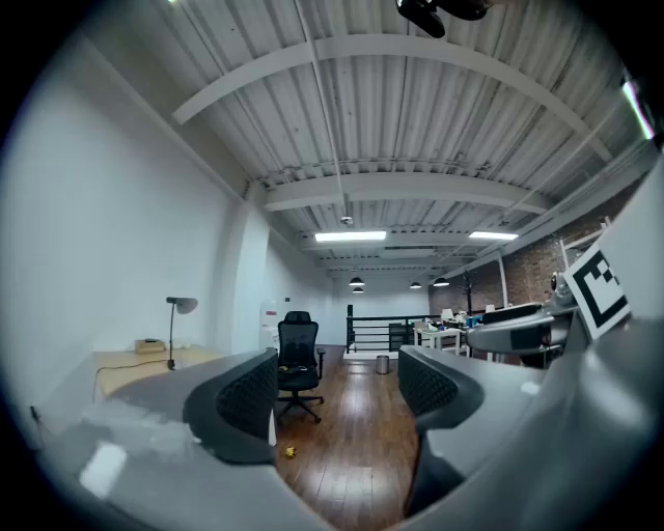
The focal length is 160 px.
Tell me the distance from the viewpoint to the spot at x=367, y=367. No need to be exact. It's 2.76 metres away.
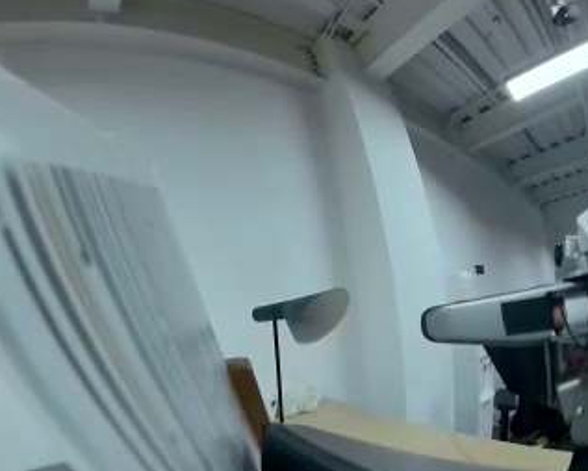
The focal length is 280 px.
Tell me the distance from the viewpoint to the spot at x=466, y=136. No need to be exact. It's 2.89 metres away.
